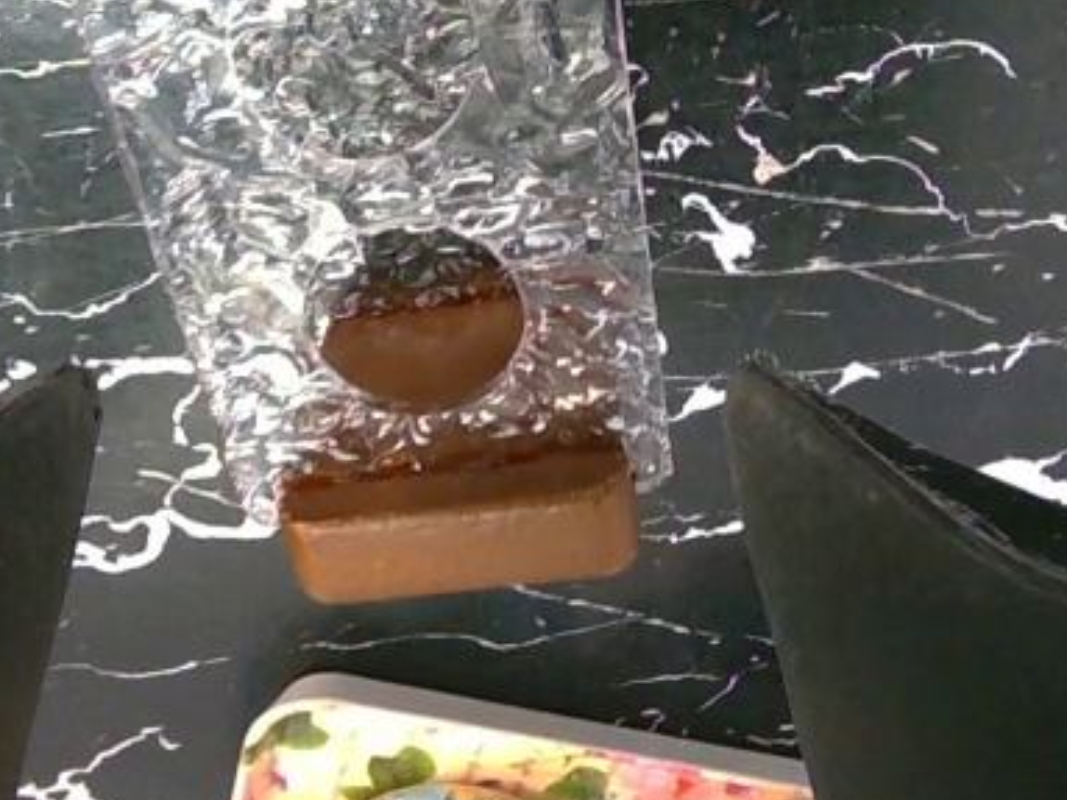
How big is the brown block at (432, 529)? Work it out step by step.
Actual size: about 5.8 cm
Endpoints: (287, 546), (633, 508)
Apparent size = sqrt((633 - 287)^2 + (546 - 508)^2) = 348 px
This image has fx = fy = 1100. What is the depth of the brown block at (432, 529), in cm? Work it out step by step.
Depth = focal length * actual size / apparent size = 1100 * 5.8 / 348 = 18.3 cm
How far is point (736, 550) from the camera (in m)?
0.279
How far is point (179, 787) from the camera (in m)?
0.338
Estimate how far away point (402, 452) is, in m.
0.183
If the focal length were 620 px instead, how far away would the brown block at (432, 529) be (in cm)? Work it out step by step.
Depth = focal length * actual size / apparent size = 620 * 5.8 / 348 = 10.3 cm
